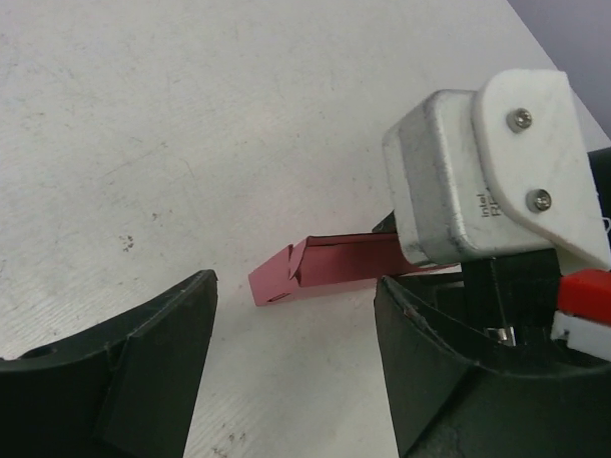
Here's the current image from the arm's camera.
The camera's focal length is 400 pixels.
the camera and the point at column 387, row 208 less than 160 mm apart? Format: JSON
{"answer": false}
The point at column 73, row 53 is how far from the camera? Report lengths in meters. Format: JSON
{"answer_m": 0.291}
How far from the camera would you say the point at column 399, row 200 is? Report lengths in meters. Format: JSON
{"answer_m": 0.103}
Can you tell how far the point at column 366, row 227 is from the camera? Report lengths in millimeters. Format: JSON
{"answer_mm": 352}
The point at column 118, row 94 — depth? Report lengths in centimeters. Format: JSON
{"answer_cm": 29.6}
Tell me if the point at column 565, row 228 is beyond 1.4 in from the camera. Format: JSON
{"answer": true}
